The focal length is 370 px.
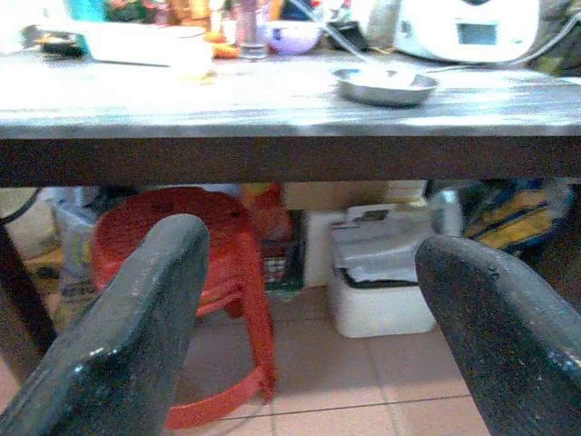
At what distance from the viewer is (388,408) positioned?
0.90 metres

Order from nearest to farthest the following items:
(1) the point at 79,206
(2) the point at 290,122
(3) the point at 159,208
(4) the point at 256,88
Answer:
(2) the point at 290,122 → (4) the point at 256,88 → (3) the point at 159,208 → (1) the point at 79,206

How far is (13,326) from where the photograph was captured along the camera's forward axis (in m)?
0.63

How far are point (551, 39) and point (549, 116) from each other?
0.68 meters

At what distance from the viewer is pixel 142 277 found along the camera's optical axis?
0.227ft

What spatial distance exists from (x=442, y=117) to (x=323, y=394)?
29.02 inches

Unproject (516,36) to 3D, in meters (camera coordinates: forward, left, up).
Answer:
(0.824, -0.500, 0.406)

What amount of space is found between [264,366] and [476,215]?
2.411 ft

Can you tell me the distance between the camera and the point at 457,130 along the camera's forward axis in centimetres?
47.0

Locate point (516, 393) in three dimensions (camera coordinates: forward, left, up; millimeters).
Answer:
(66, -40, -32)

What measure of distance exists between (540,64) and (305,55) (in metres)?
0.72

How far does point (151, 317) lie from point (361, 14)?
1.08 m

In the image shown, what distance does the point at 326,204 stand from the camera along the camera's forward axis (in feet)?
3.51

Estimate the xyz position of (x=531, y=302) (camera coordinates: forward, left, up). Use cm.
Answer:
(6.7, -4.3, -1.6)

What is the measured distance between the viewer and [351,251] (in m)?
0.97

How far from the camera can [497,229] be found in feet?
3.30

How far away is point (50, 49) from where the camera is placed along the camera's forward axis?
718 mm

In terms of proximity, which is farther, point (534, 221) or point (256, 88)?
point (534, 221)

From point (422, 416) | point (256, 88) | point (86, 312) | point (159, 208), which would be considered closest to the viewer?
point (86, 312)

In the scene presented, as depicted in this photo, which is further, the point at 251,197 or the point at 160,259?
the point at 251,197

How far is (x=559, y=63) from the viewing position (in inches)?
39.73

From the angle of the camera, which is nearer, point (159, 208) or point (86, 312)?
point (86, 312)
